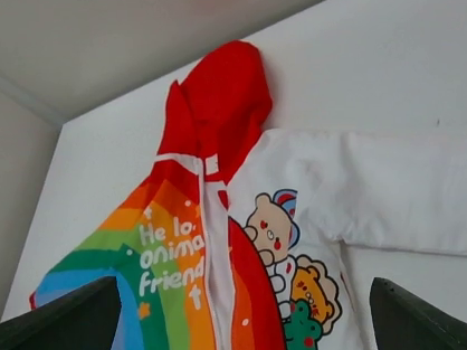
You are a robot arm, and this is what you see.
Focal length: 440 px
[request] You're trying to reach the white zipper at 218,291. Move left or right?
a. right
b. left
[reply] b
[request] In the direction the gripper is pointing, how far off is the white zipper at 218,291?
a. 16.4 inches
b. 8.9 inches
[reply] b
